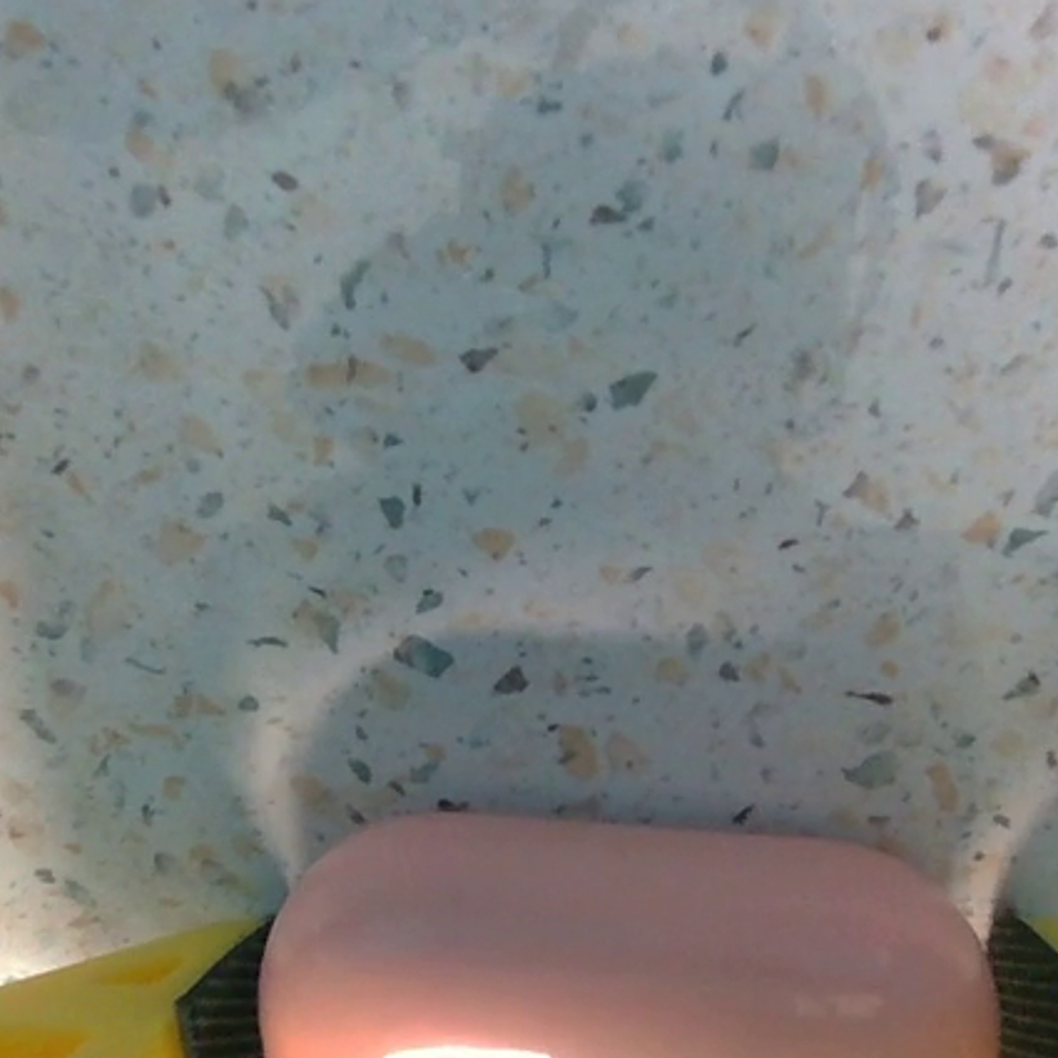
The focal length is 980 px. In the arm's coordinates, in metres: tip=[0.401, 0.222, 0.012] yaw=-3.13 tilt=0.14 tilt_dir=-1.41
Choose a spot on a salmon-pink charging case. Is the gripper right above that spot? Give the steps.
Salmon-pink charging case: pixel (519, 1006)
Going straight down, the gripper lands at: (640, 969)
Error right in the image ~ -0.008 m
Error up in the image ~ 0.013 m (as if seen from straight overhead; perspective puts the point's pixel below the landing spot)
Image right, in the arm's axes = (cos(yaw), sin(yaw)) = (cos(-3.13), sin(-3.13)) = (-1.000, -0.012)
Image up, in the arm's axes = (-sin(yaw), cos(yaw)) = (0.012, -1.000)
Move = error right * image right + error up * image up = -0.008 * (-1.000, -0.012) + 0.013 * (0.012, -1.000) = (0.008, -0.013) m
New position = tip + move = (0.401, 0.222) + (0.008, -0.013) = (0.409, 0.209) m
Distance to move = sqrt(0.008**2 + (-0.013)**2) = 0.015 m
Lined up (within 0.02 m)? 0.015 < 0.02, so yes
